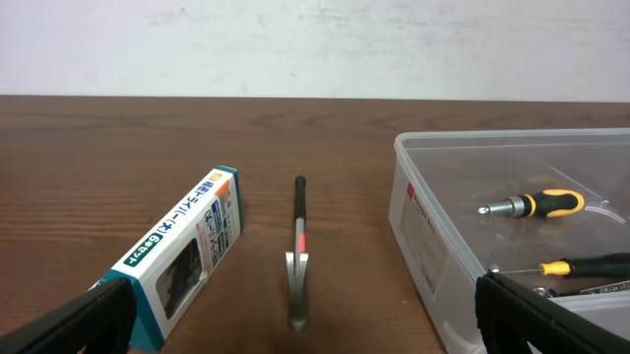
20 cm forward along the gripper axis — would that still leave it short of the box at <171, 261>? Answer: No
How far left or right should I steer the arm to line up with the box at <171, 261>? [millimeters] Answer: Left: 99 mm
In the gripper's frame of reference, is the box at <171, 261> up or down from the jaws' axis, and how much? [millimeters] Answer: Down: 75 mm
